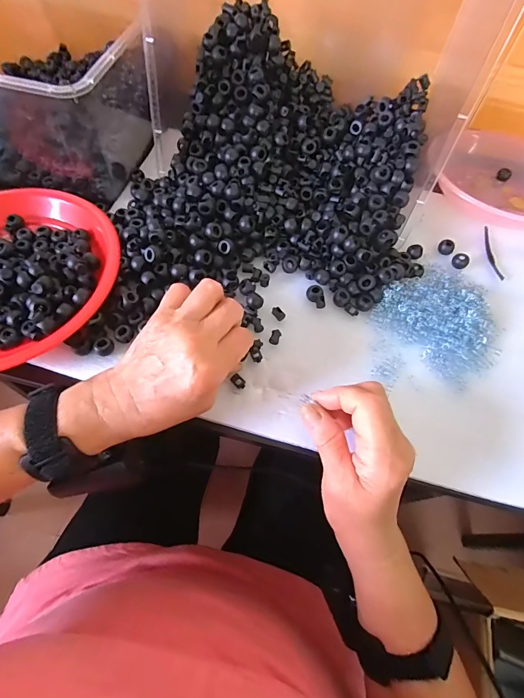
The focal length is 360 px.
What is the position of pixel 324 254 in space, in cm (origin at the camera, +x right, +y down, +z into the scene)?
(6.8, -10.3, 39.7)

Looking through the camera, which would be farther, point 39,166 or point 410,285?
point 39,166

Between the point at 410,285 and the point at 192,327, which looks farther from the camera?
the point at 410,285

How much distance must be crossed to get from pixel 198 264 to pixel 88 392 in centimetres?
16.9

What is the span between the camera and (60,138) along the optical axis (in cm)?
46.3

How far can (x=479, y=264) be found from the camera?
1.373 feet

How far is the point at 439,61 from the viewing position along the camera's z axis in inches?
15.23

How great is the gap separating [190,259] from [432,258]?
0.277m

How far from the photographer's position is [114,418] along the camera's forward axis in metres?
0.260

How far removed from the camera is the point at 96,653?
23.0cm

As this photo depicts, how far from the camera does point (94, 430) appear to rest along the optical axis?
256 mm

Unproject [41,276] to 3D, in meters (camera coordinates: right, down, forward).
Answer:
(-0.205, -0.068, 0.338)

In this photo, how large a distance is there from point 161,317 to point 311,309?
163mm

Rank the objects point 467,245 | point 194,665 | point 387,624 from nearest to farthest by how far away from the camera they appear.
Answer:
point 194,665 → point 387,624 → point 467,245

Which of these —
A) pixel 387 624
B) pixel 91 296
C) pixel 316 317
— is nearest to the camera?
pixel 387 624

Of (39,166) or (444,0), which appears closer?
(444,0)

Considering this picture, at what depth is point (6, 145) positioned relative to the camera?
1.481ft

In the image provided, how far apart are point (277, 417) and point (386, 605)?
160 mm

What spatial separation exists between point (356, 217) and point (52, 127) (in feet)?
1.325

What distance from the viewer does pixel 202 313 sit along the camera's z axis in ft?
0.919

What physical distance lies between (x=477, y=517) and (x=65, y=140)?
3.953ft

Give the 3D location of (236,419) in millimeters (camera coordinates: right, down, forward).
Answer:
(-23, 63, 326)

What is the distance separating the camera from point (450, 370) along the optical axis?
13.80 inches
